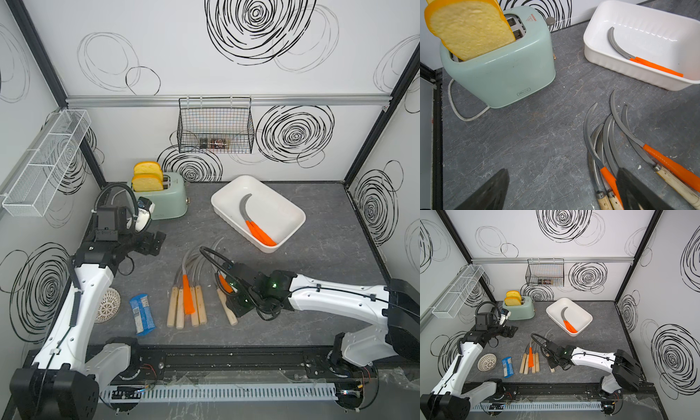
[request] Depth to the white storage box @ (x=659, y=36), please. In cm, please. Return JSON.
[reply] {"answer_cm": 43.6}
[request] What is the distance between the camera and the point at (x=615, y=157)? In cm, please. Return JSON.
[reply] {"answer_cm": 29.5}
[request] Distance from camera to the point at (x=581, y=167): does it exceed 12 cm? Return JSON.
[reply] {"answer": true}
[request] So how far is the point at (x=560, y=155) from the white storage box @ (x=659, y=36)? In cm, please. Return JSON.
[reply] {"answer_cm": 53.7}
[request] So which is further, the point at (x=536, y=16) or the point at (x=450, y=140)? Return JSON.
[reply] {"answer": "point at (x=450, y=140)"}
